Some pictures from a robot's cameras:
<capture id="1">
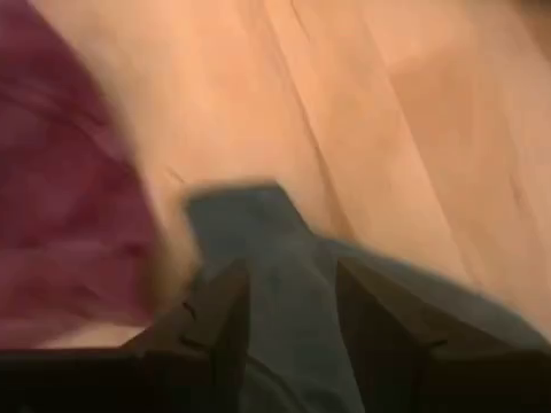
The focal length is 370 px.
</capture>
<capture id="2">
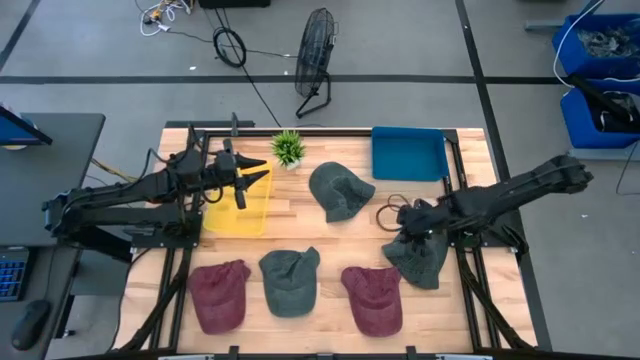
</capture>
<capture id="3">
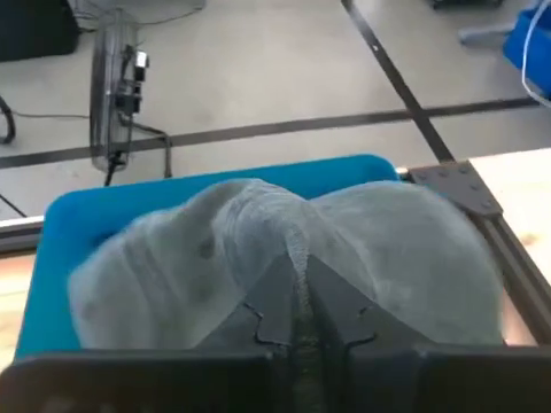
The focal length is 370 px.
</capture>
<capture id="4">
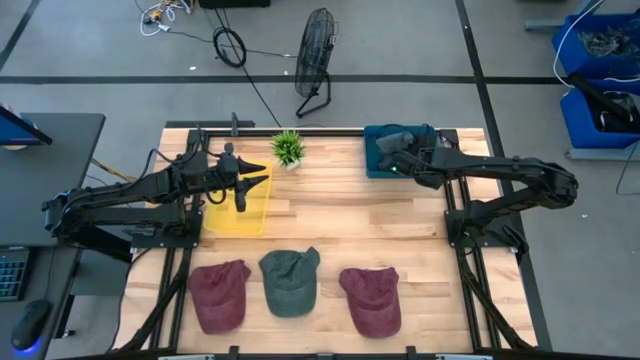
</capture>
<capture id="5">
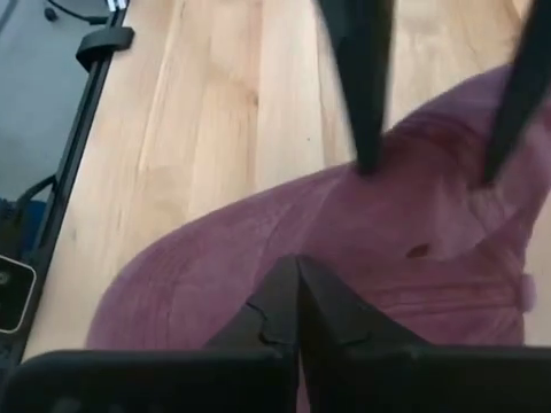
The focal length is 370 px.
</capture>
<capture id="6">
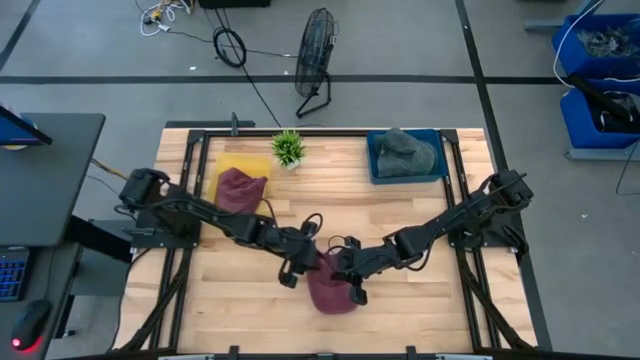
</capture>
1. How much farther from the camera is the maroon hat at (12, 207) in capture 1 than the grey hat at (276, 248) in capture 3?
7.1 centimeters.
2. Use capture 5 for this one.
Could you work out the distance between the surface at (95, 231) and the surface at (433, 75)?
Roughly 25.4 centimeters.
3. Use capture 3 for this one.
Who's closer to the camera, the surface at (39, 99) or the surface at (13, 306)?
The surface at (13, 306).
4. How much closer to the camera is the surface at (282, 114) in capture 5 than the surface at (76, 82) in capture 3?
150.9 centimeters.
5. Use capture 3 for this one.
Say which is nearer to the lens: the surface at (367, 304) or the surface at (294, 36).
The surface at (367, 304).
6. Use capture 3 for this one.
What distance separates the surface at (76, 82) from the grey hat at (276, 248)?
Roughly 202.2 centimeters.
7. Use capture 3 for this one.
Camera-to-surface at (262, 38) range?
Roughly 211.0 centimeters.
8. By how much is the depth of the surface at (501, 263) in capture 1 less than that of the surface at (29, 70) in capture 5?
175.7 centimeters.
